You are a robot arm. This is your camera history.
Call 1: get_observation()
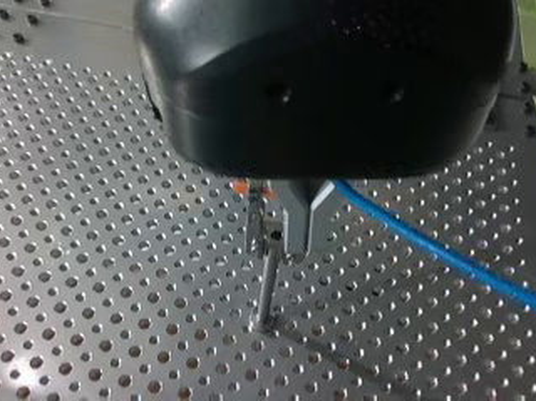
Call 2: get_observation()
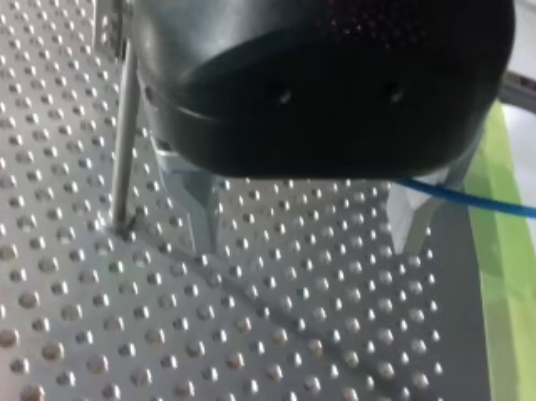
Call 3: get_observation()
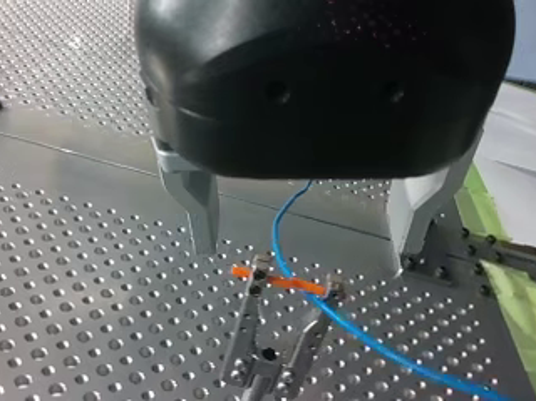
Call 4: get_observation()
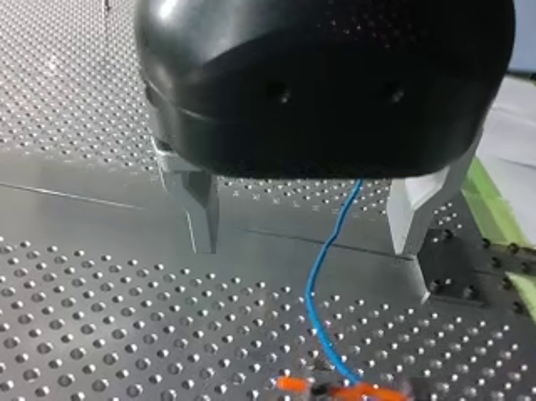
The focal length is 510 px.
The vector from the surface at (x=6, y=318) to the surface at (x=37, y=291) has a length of 2.8 centimetres.
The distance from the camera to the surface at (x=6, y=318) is 32.4 centimetres.
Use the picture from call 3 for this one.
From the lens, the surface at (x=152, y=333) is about 33.8 centimetres away.
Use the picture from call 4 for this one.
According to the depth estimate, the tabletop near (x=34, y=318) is 32.8 centimetres from the camera.
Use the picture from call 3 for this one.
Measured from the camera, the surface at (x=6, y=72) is 57.8 centimetres away.
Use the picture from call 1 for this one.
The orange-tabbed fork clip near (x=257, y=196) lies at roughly 23.3 centimetres from the camera.
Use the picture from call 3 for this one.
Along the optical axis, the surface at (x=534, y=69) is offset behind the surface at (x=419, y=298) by 70.1 centimetres.
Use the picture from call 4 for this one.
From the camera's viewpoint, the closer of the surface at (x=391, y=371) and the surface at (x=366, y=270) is the surface at (x=391, y=371).
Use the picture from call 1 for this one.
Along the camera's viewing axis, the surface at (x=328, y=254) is 39.3 centimetres out.
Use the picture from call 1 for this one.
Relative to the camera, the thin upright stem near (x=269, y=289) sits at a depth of 31.2 centimetres.
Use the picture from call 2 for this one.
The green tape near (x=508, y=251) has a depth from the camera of 35.7 centimetres.
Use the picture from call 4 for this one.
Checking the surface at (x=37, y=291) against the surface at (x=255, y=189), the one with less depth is the surface at (x=37, y=291).
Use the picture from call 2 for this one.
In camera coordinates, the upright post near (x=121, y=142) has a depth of 23.6 centimetres.
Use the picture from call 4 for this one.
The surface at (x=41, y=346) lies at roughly 31.4 centimetres from the camera.
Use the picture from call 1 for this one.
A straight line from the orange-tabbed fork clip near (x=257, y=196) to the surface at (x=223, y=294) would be 15.6 centimetres long.
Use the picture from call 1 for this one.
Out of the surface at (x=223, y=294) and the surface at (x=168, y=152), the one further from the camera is the surface at (x=168, y=152).
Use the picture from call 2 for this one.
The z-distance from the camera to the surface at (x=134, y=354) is 23.5 centimetres.
